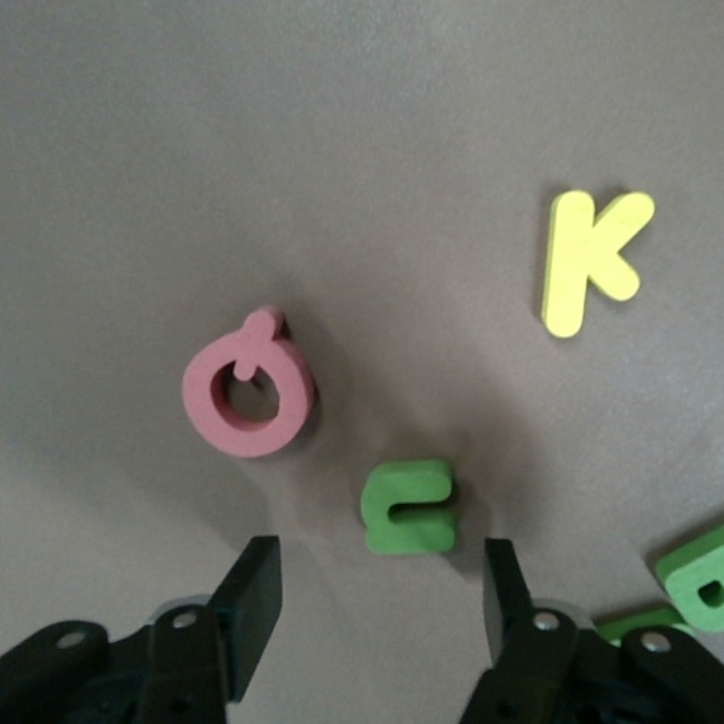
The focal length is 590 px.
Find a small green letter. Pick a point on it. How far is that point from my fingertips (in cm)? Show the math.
Where the fingertips would meet: at (379, 589), depth ≈ 16.4 cm
Small green letter: at (409, 537), depth ≈ 15.3 cm
Forward = object depth − fingertip depth = 15.3 − 16.4 = -1.1 cm
Right of the fingertips ≈ 0.8 cm
Down from the fingertips ≈ -1.8 cm
Distance = √(forward² + right² + down²) = √((-1.1)² + 0.8² + (-1.8)²) = 2.3 cm
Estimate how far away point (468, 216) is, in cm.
14.2
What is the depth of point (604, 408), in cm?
15.0
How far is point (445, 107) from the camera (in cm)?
13.7
